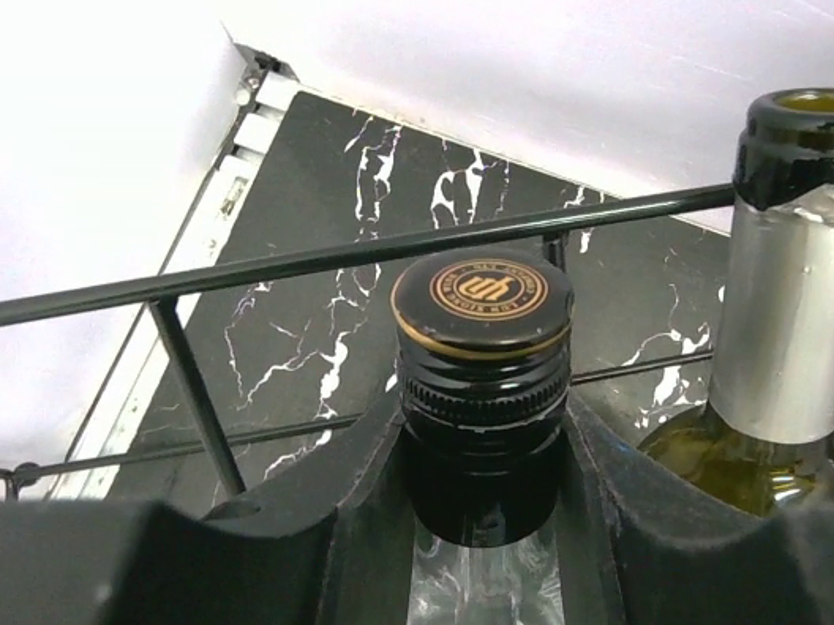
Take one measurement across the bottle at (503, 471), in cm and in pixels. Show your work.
True span ≈ 2.2 cm
Edge pixels: (405, 471), (559, 471)
Span in pixels = 559 − 405 = 154 px
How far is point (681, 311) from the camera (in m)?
0.329
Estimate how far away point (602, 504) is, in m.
0.077
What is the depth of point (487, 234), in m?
0.135
